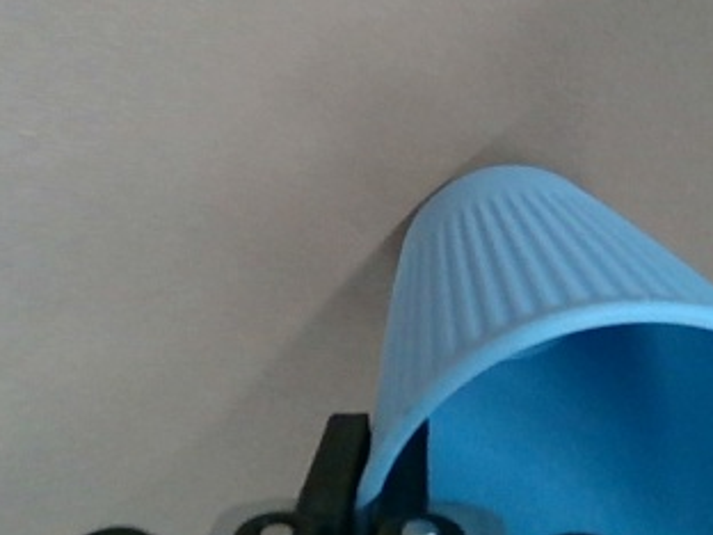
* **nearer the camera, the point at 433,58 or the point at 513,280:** point at 513,280
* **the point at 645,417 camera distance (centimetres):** 20.5
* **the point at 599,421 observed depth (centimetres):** 21.7
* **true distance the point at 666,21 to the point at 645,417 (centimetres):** 10.0
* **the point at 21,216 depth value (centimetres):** 22.7
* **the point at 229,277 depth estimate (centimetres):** 23.5
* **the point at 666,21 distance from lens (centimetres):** 21.9
